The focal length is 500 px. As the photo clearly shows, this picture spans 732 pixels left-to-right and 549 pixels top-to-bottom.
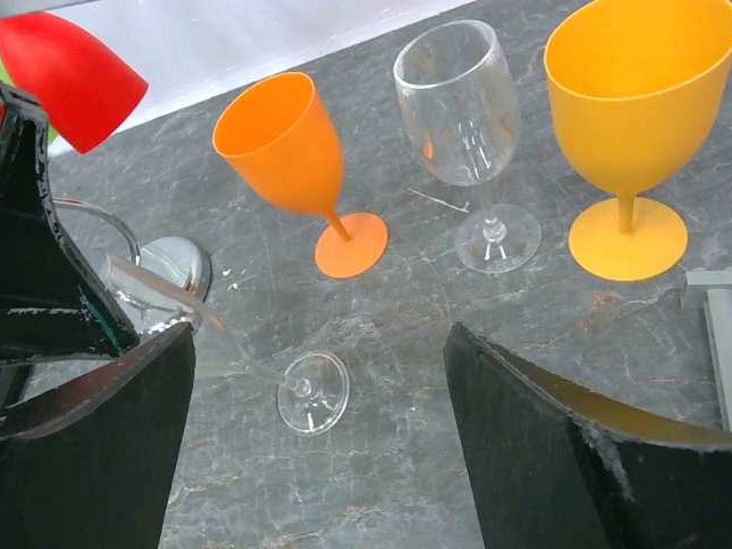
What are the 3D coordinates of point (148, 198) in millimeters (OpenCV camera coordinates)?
(-303, -106, 664)

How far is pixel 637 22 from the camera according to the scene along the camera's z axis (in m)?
0.275

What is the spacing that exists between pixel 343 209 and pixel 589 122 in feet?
0.931

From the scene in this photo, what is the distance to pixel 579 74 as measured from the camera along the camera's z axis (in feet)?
0.936

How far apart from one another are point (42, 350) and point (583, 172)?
29.6 cm

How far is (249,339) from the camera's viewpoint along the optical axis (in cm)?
45.7

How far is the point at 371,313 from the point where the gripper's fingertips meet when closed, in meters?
0.274

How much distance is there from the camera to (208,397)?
437 millimetres

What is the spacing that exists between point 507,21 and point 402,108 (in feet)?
1.163

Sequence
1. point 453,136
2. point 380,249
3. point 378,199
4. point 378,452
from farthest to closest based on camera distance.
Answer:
point 378,199 > point 380,249 > point 378,452 > point 453,136

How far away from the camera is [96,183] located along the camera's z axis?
2.456 feet

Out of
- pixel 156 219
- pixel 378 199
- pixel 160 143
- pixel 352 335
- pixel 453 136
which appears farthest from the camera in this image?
pixel 160 143

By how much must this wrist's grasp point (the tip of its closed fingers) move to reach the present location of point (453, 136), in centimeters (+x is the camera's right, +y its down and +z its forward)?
(6.4, -9.7, 14.3)

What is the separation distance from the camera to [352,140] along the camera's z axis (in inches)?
21.95

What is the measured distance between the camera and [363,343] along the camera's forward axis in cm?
40.9

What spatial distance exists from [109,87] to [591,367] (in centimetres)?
41.3

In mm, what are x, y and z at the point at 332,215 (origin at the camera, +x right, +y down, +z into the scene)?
(-30, -50, 423)

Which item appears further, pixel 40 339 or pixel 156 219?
pixel 156 219

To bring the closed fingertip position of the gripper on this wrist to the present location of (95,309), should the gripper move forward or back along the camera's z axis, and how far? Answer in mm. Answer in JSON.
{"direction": "forward", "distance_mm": 57}

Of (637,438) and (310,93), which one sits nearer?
(637,438)

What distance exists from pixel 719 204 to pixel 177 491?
46.4 cm

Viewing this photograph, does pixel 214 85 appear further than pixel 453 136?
Yes

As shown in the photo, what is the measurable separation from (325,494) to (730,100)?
0.432m

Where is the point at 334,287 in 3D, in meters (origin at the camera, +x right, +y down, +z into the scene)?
(-0.030, 0.012, 0.452)

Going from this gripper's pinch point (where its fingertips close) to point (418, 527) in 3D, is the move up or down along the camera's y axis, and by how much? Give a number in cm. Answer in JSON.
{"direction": "down", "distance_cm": 14.5}

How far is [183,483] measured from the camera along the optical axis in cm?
39.9

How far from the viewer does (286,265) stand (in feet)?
1.606
